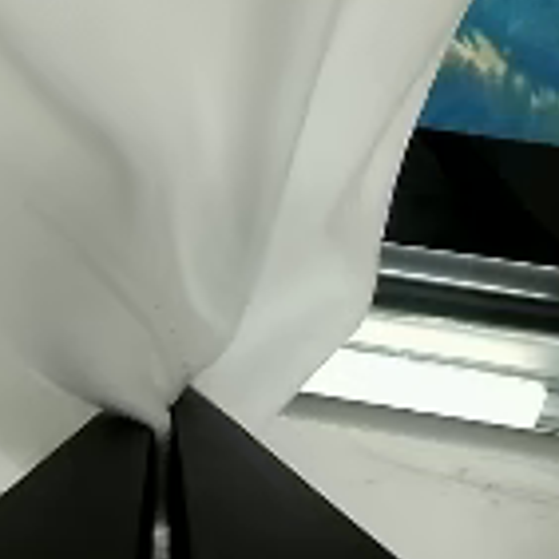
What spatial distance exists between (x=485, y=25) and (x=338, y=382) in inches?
5.18

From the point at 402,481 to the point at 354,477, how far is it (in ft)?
0.057

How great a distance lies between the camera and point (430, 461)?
1.137ft

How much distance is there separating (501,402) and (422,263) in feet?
0.195

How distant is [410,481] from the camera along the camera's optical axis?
35.0 cm

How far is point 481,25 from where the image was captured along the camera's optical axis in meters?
0.288

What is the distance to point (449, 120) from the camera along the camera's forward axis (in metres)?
0.301

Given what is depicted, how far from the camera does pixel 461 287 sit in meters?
0.322

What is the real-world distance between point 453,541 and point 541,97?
169mm

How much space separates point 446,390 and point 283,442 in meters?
0.063

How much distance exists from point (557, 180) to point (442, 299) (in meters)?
0.053

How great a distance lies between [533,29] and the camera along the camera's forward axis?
0.288 metres

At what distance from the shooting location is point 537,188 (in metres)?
0.308

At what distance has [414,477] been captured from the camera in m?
0.350

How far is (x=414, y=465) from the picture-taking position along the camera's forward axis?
1.141 ft

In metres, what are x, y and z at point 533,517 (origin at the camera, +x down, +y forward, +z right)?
(0.088, 0.352, 0.093)

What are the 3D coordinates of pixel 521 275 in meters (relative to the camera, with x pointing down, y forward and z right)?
(-0.001, 0.319, 0.080)

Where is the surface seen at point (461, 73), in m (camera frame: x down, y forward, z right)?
(-0.064, 0.295, 0.056)
